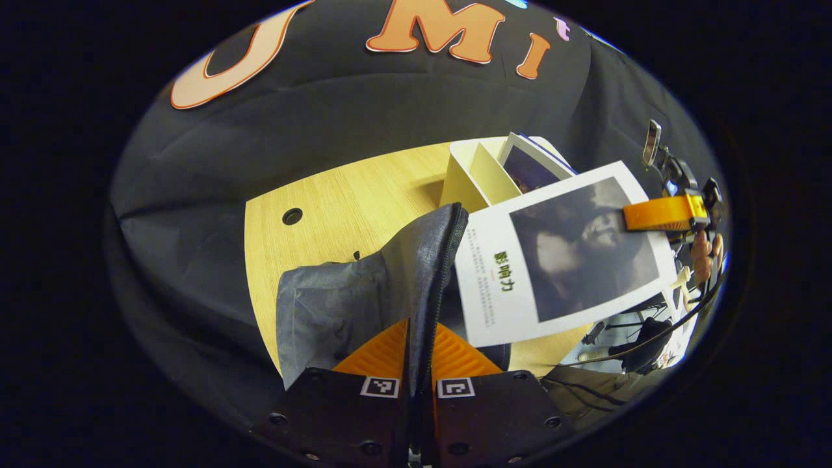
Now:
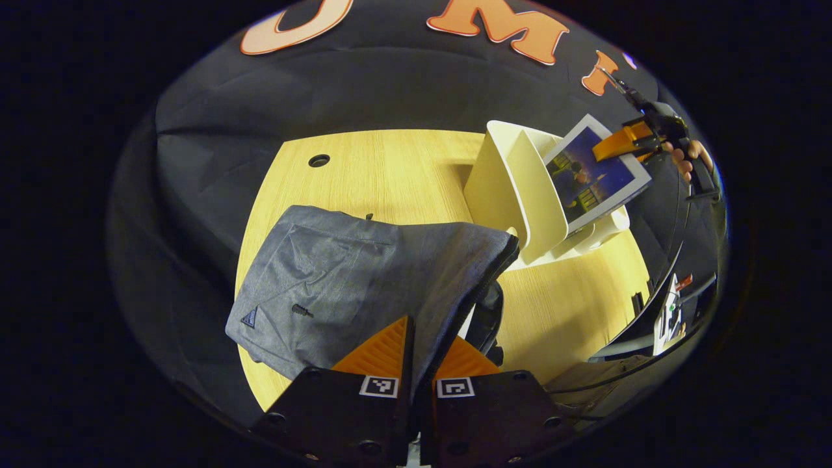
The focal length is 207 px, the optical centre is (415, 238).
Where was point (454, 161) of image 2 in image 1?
[420, 182]
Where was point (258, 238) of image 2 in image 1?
[268, 310]
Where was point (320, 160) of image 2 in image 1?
[293, 215]
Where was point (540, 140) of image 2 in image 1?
[496, 147]
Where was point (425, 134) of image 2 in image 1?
[383, 162]
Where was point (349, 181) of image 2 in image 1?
[331, 230]
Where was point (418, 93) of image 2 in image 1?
[367, 124]
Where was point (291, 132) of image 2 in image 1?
[250, 191]
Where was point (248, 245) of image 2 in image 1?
[263, 318]
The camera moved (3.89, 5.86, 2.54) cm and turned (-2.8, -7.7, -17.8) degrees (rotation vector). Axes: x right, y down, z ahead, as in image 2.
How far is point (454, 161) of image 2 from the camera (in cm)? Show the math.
Match in image 1: (420, 182)
Lens distortion: too large to triangulate
Depth ≈ 52.1 cm
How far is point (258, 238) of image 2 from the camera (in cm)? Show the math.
Match in image 1: (268, 310)
Lens distortion: too large to triangulate
Depth ≈ 35.3 cm
